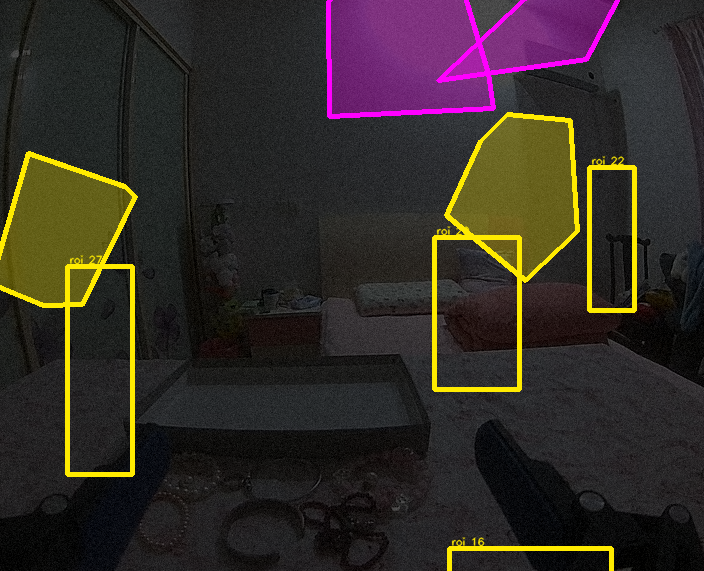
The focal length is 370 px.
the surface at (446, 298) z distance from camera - 2.07 metres
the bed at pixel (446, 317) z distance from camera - 1.82 metres
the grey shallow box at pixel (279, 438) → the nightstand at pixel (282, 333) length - 1.92 metres
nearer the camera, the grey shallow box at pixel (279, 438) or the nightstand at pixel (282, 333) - The grey shallow box
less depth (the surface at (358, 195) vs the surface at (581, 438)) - The surface at (581, 438)
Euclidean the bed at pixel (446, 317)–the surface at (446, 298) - 0.27 metres
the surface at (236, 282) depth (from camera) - 2.38 metres
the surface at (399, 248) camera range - 2.47 metres
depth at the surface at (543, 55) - 2.23 metres
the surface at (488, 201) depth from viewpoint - 2.53 metres
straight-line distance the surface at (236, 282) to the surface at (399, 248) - 1.11 metres
